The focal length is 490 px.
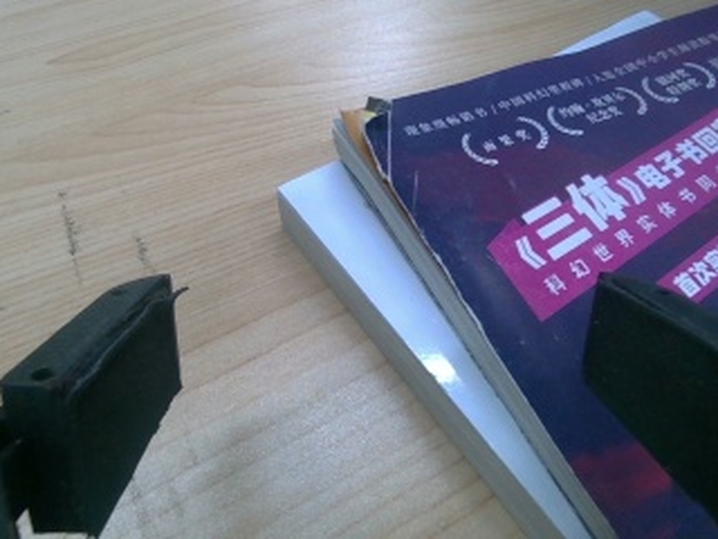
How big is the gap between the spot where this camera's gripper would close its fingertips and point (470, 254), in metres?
0.033

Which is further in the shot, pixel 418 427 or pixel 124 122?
pixel 124 122

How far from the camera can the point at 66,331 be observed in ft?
0.226

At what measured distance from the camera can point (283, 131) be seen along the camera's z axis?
0.190m

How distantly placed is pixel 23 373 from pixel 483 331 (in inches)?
3.65

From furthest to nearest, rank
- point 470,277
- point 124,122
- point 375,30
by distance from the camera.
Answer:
point 375,30 → point 124,122 → point 470,277

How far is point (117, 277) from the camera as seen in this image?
151mm

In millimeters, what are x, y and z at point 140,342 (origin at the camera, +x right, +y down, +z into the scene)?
(-35, 12, 75)

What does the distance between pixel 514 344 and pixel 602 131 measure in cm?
8.9

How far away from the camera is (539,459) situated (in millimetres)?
112

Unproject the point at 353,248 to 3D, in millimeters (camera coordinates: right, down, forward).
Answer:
(-2, -6, 141)

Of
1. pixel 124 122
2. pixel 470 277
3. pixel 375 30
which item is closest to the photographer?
pixel 470 277

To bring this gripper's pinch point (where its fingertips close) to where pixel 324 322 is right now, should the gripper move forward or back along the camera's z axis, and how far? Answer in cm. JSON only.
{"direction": "forward", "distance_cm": 3.4}

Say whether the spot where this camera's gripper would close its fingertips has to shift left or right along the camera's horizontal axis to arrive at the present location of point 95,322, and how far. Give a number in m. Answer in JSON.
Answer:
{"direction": "left", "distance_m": 0.042}

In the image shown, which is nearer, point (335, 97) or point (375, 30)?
point (335, 97)

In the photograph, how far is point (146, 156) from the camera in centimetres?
17.9

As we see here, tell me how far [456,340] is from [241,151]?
0.110 metres

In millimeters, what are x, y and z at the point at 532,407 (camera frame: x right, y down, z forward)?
(38, 30, 109)

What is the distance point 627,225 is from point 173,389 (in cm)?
12.8

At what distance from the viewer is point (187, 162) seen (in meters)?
0.179

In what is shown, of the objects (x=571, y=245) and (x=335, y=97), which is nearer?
(x=571, y=245)

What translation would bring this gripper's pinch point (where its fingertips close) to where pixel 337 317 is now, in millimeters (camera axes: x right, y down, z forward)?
(-9, 7, 35)

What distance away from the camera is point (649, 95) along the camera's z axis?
0.177m

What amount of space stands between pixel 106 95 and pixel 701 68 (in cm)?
23.2

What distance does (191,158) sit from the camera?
18.0 cm

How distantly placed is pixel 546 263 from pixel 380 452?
6.6 centimetres

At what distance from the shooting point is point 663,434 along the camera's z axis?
7.8 cm
